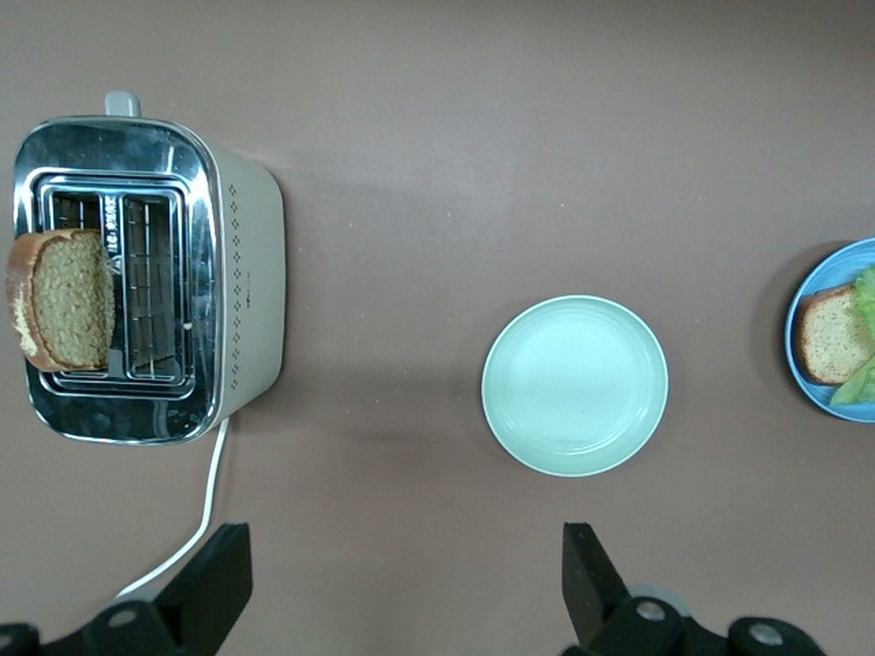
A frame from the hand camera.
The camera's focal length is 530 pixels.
Counting everything to the gripper's left as seen by the camera, is the toaster one of the things counted?

yes

In a selfie-style mirrored version of this photo, is the toaster on the left side?

no

